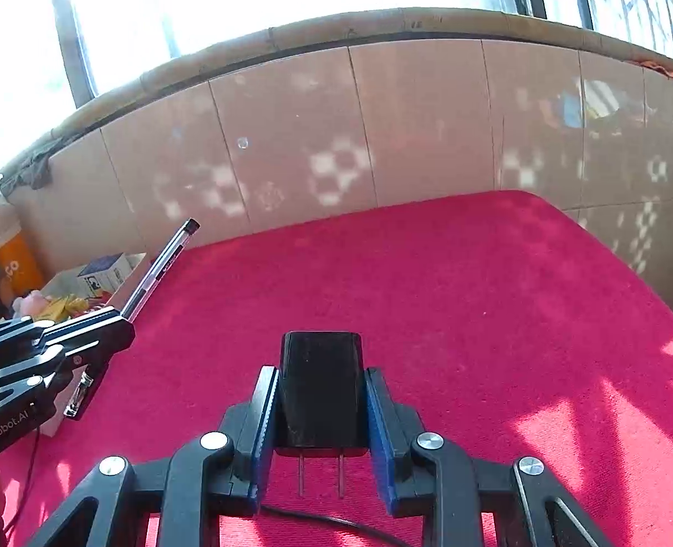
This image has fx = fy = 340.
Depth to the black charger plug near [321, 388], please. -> 10.5 cm
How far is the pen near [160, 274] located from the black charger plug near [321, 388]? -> 12.7 cm
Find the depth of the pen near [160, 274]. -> 17.9 cm
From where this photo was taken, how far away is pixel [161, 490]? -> 5.9 cm
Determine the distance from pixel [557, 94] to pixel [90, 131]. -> 77.0 cm
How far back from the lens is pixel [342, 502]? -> 16.9 cm
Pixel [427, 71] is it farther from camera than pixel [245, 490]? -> yes
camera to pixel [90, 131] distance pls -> 42.5 cm
